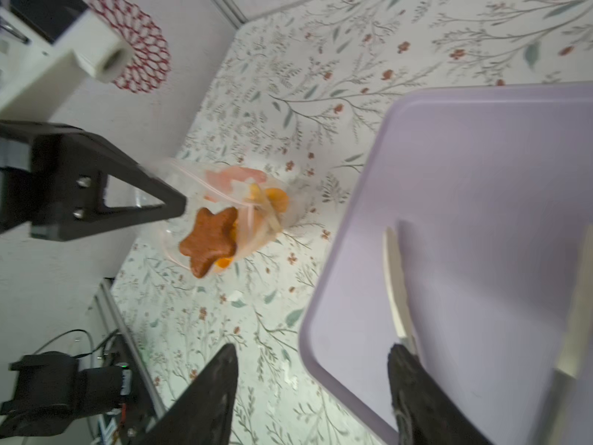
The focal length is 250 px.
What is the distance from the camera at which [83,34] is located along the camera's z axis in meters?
0.158

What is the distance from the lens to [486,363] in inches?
7.10

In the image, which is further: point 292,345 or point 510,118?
point 292,345

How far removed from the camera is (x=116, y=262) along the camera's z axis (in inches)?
27.20

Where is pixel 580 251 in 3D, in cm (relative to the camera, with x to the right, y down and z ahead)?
(20.6, 2.0, 16.5)

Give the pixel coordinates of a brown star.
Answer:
[211, 240]

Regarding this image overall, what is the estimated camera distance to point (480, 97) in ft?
0.773

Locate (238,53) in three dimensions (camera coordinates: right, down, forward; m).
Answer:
(-0.142, -0.392, 0.620)

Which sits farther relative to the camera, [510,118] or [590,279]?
[510,118]

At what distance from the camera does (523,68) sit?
22.1 centimetres

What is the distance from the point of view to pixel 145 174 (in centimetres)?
19.3

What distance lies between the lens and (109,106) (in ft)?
1.932

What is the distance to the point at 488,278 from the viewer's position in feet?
0.635

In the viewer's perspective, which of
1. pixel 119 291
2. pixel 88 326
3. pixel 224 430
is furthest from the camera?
pixel 88 326

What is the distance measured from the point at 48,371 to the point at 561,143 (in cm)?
63.2

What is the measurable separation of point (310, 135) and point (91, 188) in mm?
275

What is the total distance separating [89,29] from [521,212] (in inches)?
12.99

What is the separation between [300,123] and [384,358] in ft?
1.065
